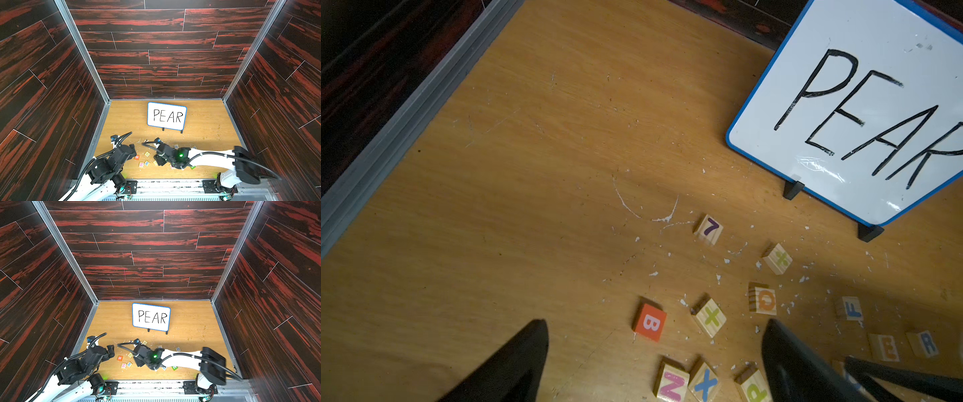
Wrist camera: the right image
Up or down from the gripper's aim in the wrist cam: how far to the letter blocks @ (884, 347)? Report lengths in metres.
Down 0.230 m.

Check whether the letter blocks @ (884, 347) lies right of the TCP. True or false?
True.

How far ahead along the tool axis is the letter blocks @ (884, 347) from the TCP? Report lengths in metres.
About 0.135 m.

